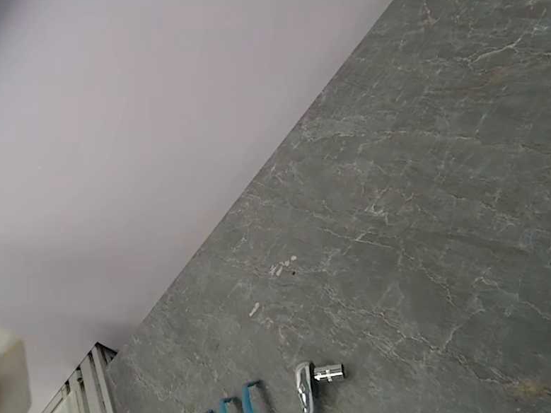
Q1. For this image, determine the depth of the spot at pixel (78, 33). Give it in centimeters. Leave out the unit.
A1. 54.0

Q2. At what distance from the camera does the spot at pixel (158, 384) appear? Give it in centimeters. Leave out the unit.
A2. 55.8

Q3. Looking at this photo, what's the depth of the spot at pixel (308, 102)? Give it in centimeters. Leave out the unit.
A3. 71.2

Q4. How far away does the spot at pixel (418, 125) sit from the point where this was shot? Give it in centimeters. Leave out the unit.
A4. 52.6

